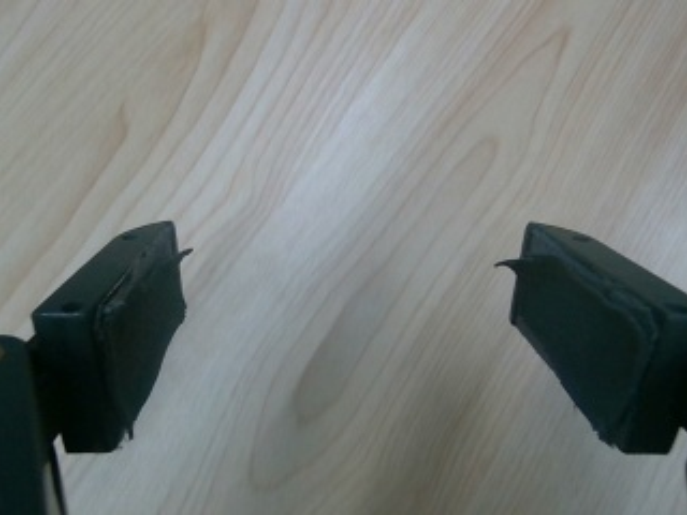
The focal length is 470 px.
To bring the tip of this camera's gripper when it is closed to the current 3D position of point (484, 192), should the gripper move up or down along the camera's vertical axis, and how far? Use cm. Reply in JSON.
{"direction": "up", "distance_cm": 2.3}

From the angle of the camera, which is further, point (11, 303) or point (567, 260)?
point (11, 303)

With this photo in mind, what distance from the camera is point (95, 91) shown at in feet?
0.615

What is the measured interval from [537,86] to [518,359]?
91mm

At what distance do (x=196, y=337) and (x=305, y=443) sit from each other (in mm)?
47

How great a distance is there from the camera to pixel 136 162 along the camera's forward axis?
0.172 m

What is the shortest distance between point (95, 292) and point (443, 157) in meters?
0.117

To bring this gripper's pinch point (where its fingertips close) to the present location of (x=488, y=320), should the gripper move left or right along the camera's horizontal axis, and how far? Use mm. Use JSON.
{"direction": "right", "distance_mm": 39}

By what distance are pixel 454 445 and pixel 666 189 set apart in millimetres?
97

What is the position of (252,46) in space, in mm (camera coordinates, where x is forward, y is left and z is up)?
(184, 37, 85)

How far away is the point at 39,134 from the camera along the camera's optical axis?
18.4cm

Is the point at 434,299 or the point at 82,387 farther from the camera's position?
the point at 434,299

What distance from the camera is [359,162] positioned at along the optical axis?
159 millimetres

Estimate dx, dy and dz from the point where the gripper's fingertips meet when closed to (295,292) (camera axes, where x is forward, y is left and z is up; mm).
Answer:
(34, 18, -9)

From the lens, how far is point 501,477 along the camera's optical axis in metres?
0.122

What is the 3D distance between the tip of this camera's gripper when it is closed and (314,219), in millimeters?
46

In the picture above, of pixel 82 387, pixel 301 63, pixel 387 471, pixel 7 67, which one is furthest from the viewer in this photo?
pixel 7 67

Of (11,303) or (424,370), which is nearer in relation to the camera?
(424,370)

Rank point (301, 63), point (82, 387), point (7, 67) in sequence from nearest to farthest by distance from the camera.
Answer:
point (82, 387)
point (301, 63)
point (7, 67)

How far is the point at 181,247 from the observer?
158 mm

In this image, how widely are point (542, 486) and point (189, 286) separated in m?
0.116

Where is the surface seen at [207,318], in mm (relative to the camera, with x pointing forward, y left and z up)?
(147, 44, -20)

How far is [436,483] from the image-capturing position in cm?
12.3

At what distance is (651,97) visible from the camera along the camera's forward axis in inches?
6.00

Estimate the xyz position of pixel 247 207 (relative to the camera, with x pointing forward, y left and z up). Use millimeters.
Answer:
(159, 33, 17)

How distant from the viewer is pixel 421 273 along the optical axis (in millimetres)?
143

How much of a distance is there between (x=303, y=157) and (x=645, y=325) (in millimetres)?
118
